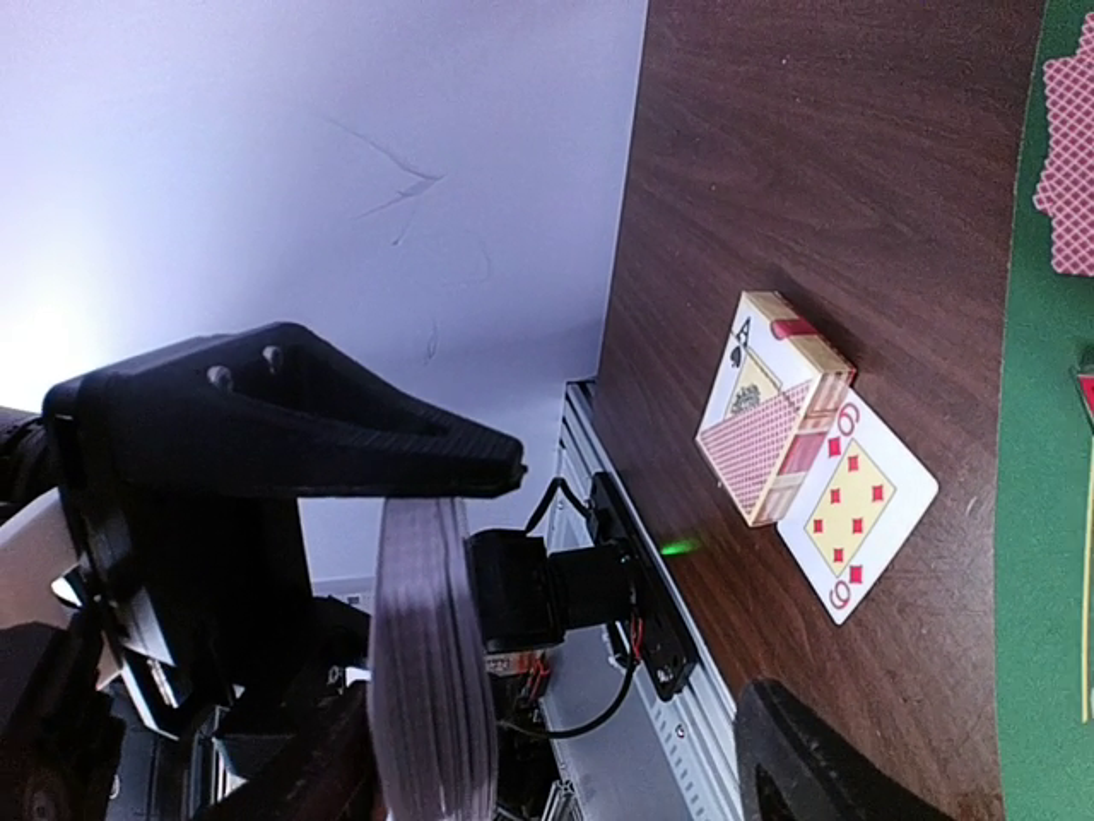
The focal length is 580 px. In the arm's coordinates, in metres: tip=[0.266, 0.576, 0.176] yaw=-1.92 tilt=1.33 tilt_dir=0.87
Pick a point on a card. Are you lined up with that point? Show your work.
Card: at (864, 495)
Where the gripper would land if lowered straight down: (564, 717)
Offset right in the picture ≈ -0.086 m (as if seen from straight overhead; perspective puts the point's pixel right of the landing spot)
Offset up in the picture ≈ 0.009 m
Picture right, in the arm's axes = (cos(yaw), sin(yaw)) = (cos(-1.92), sin(-1.92)) = (-0.342, -0.940)
Picture up, in the arm's axes = (-sin(yaw), cos(yaw)) = (0.940, -0.342)
Move = offset right * picture right + offset up * picture up = -0.086 * (-0.342, -0.940) + 0.009 * (0.940, -0.342) = (0.038, 0.078) m
Goal = tip + move = (0.266, 0.576) + (0.038, 0.078) = (0.304, 0.654) m
Length of the move = sqrt(0.038^2 + 0.078^2) = 0.087 m
Lined up (within 0.02 m)? 0.087 >= 0.02, so no
